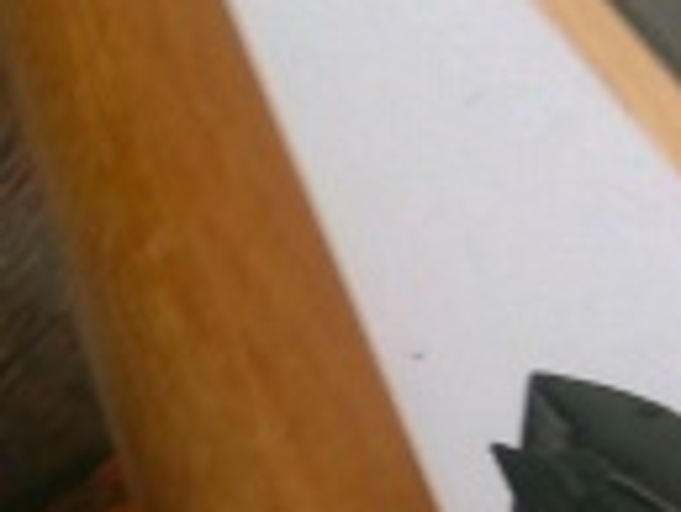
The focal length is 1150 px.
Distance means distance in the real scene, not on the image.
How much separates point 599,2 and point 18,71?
1.229 ft

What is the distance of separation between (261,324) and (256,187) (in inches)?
0.55

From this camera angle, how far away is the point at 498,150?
36.2 centimetres

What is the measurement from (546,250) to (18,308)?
0.838ft

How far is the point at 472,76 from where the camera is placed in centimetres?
37.7

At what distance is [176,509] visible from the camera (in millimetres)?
83

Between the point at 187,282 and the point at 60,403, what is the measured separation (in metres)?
0.02

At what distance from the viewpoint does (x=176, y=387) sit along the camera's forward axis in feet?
0.28

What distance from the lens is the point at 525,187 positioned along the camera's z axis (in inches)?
14.10

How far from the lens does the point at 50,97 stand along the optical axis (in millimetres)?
98

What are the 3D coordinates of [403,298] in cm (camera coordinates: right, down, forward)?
(1.5, 1.2, 31.3)

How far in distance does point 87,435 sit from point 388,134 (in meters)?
0.26

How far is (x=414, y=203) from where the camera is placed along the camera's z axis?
33.5cm

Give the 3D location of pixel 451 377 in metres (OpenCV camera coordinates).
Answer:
(0.027, 0.032, 0.305)

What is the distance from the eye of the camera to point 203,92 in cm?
10.2

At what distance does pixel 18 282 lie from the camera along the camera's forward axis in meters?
0.11

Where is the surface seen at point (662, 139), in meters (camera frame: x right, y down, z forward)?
(0.101, -0.036, 0.409)
